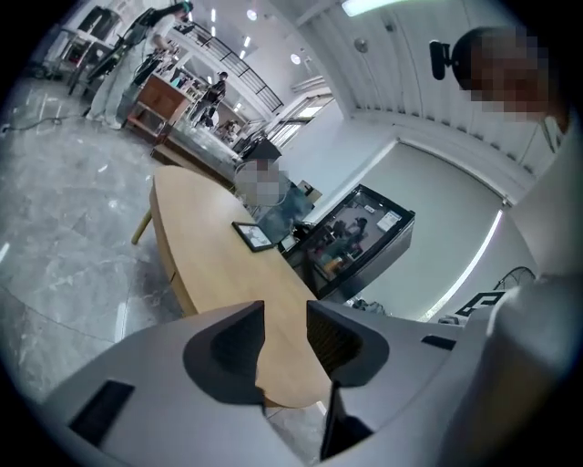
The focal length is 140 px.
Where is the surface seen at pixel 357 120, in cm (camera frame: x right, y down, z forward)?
(132.2, -216.0, 206.7)

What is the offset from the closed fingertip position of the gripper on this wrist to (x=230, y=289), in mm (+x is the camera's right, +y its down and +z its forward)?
(-151, 87, 201)

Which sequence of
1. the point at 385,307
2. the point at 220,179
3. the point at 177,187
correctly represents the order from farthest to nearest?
the point at 220,179 > the point at 385,307 > the point at 177,187

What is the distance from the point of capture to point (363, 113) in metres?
1.933

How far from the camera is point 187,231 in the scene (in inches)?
12.80

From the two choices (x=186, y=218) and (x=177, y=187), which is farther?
(x=177, y=187)

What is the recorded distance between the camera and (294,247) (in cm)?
88.5

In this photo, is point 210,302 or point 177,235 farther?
point 177,235

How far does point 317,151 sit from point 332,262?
241.7 cm

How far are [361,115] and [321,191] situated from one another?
6.271 feet

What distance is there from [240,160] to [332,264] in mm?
2827

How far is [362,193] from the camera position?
0.734 meters

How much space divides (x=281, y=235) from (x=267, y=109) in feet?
24.593

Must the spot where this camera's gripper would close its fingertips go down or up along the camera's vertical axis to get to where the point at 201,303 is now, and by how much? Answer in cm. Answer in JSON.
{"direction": "down", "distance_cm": 8.5}

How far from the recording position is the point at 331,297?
0.662m

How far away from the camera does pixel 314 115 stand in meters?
3.866

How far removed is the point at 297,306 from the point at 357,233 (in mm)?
463

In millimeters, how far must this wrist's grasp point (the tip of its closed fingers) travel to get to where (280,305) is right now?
344

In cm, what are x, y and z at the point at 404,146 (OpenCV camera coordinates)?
(176.4, -132.6, 154.3)

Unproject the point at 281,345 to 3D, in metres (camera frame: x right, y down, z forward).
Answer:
(-0.019, 0.276, 0.282)

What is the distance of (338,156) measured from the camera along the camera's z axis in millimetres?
2019

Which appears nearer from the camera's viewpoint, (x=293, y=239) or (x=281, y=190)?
(x=293, y=239)

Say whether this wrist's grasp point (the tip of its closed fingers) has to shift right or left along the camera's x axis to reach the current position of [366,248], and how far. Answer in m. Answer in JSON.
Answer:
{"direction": "right", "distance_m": 0.362}

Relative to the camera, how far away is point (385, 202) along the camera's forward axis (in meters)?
0.620

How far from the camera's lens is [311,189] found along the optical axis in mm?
1968

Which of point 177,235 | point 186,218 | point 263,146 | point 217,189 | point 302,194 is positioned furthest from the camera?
point 263,146

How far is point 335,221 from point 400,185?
1427mm
